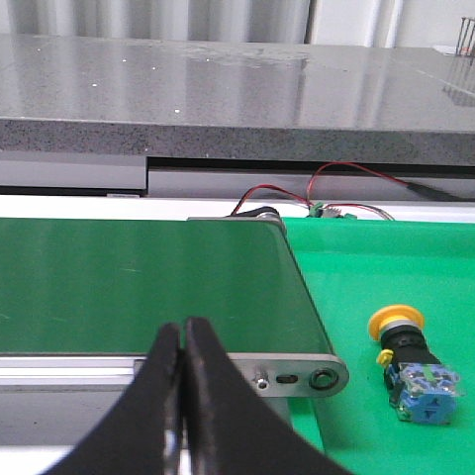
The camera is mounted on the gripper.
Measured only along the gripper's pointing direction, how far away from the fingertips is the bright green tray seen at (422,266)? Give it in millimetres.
About 323 mm
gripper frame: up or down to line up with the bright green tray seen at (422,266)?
Down
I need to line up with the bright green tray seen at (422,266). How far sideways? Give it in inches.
9 in to the right
